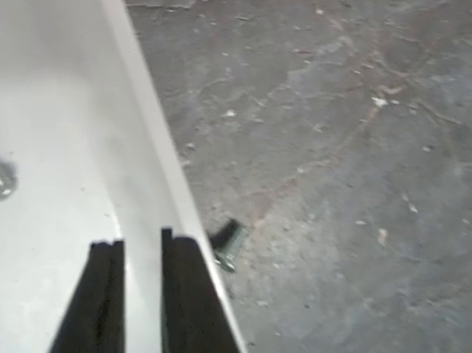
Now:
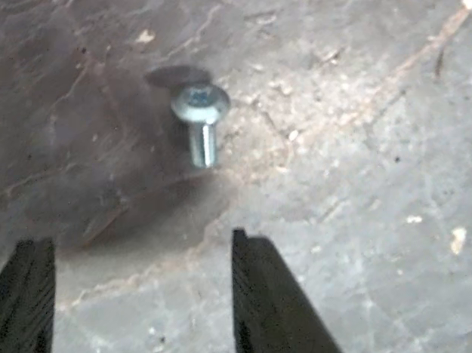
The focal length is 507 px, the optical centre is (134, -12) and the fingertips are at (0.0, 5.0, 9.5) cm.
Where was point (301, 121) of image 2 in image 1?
[303, 163]
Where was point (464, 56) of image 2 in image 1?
[377, 131]
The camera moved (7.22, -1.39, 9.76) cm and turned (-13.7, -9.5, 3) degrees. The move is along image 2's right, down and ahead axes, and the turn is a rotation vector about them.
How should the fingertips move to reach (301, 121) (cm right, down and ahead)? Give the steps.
In image 1: (303, 163)
Lens distortion: small
Without the rotation = (303, 163) rotated by (13.7, 9.5, -3) degrees = (398, 32)
Parallax in x = 398 - 301 = 97 px
Pixels from centre = 398 - 134 = 264 px
Depth = (focal length * move right - pixels from centre * move ahead) / parallax = (507 * 7.22 - 264 * 9.76) / 97 = (3660.54 - 2576.64) / 97 = 1083.9 / 97 = 11.2 cm
Right of the camera: about 3.7 cm
Down from the camera: about 2.7 cm
Offset = (right, down, depth) - fingertips = (3.7, 2.7, 11.2) - (0.0, 5.0, 9.5) = (3.7, -2.3, 1.7) cm
Between the fingers? no
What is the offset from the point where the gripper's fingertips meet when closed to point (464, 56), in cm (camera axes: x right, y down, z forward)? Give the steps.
In image 1: (377, 131)
Lens distortion: small, but non-square pixels can throw off triangulation
Estimated depth: about 11.1 cm
Right of the camera = (x - centre x) * depth / focal length = (464 - 134) * 11.1 / 507 = 7.2 cm
Down from the camera = (y - centre y) * depth / focal length = (56 - (-12)) * 11.1 / 507 = 1.5 cm
Offset = (right, down, depth) - fingertips = (7.2, 1.5, 11.1) - (0.0, 5.0, 9.5) = (7.2, -3.5, 1.6) cm
Between the fingers? no
